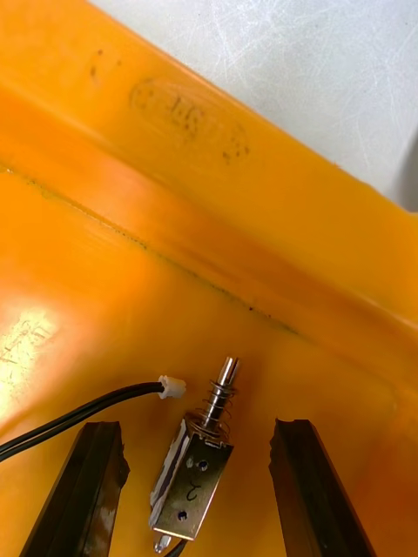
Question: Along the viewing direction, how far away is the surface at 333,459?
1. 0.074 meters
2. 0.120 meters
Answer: 2

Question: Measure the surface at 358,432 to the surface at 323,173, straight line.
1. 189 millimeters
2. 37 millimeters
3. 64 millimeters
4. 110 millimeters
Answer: 4

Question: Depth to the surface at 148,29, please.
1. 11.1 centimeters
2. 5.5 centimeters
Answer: 1

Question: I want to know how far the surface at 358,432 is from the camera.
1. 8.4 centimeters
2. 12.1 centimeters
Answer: 2

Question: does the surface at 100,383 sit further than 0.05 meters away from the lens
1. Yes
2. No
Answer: 1

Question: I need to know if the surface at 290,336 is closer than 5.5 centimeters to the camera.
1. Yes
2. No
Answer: 2

